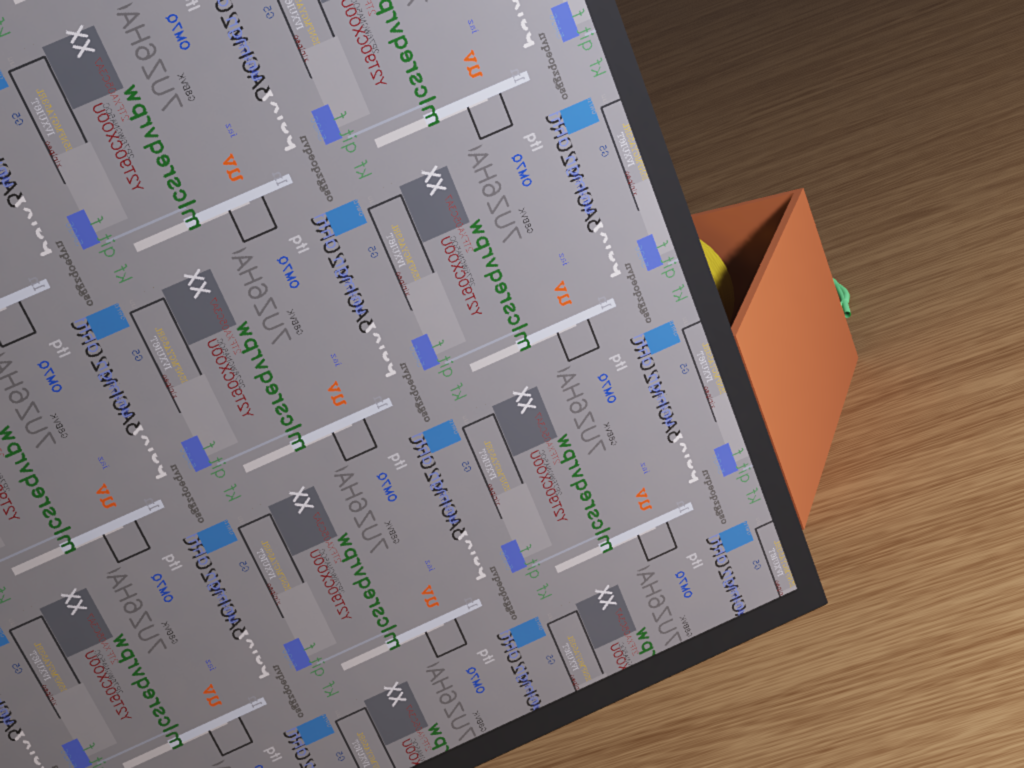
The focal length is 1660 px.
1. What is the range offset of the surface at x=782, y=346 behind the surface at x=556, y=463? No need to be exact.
37 centimeters
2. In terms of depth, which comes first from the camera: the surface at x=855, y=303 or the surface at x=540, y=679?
the surface at x=540, y=679
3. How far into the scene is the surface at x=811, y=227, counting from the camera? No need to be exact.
101 centimeters
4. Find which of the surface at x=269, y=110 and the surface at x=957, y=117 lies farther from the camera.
the surface at x=957, y=117
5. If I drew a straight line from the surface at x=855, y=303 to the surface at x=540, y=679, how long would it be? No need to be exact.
62 centimeters
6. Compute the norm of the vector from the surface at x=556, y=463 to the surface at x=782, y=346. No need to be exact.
39 centimeters
